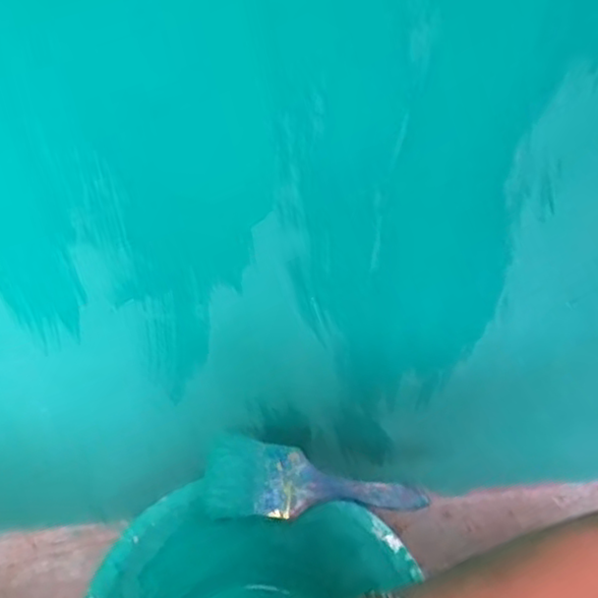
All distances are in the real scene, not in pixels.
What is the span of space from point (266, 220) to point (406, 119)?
0.346 feet

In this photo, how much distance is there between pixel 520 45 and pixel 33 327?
0.354 metres

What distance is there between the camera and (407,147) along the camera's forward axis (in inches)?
15.93

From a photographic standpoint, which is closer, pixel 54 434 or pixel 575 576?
pixel 575 576

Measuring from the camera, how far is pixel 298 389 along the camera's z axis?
564 millimetres

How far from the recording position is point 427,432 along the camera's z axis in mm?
633

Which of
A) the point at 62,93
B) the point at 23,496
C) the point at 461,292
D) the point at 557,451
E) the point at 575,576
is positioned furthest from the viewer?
the point at 557,451

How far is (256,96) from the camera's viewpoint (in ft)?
1.207

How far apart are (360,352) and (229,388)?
10.9 centimetres

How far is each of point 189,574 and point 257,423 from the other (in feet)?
0.448

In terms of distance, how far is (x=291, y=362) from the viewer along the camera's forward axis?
21.09 inches

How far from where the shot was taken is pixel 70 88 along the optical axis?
0.355 metres

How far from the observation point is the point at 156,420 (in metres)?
0.572

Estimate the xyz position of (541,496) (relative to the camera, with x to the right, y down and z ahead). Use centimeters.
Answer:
(26.1, 21.2, 74.5)

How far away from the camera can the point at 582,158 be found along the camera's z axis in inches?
17.07

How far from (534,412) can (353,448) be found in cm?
17.1

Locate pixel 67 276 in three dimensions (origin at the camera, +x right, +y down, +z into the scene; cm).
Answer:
(-14.9, -1.4, 43.8)

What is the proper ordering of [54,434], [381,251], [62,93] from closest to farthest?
[62,93] < [381,251] < [54,434]

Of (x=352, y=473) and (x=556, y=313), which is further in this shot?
(x=352, y=473)

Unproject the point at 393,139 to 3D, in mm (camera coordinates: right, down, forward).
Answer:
(56, -94, 400)

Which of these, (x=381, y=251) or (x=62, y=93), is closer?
(x=62, y=93)

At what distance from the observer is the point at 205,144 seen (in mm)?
384

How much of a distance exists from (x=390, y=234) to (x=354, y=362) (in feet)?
0.443
